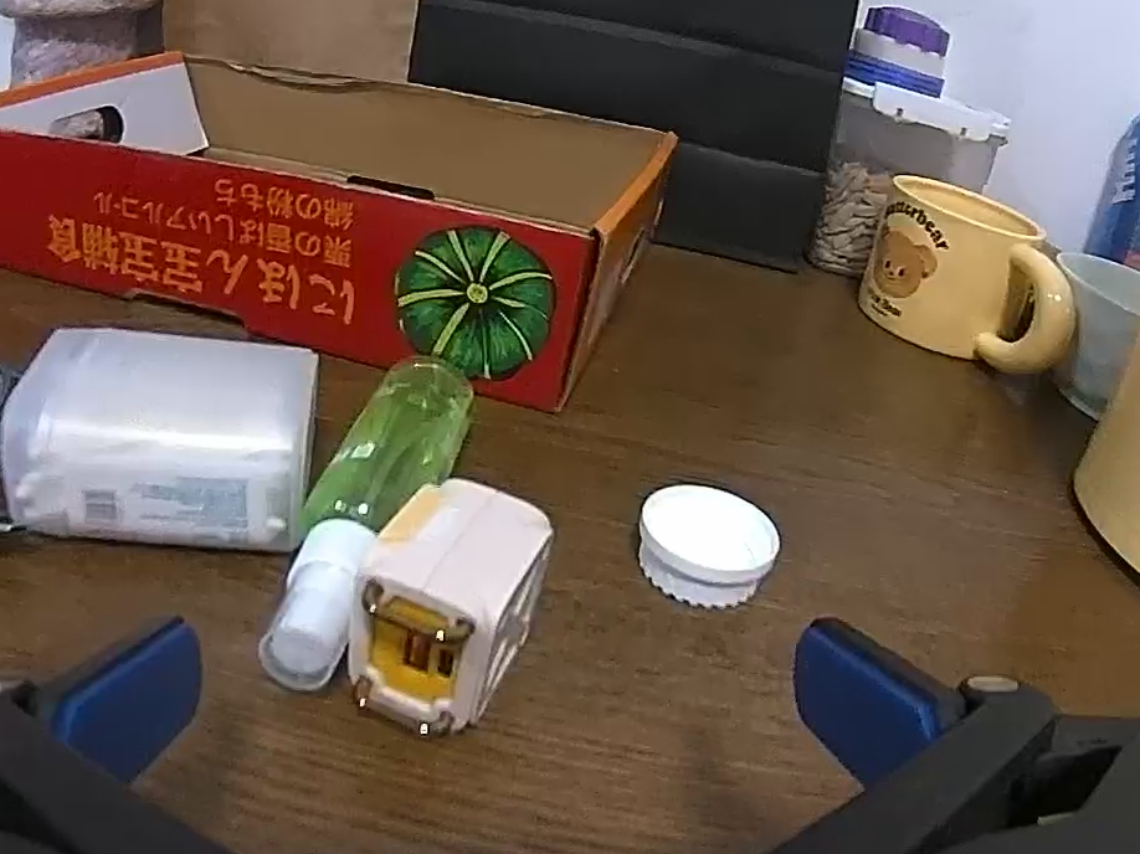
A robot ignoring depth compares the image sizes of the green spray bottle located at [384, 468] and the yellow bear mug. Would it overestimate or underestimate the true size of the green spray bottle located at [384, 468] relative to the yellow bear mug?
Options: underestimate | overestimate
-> overestimate
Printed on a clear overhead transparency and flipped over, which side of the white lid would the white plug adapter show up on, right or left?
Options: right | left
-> right
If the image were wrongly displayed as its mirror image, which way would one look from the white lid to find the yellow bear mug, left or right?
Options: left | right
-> left
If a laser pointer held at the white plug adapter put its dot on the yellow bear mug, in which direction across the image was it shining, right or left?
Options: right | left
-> right
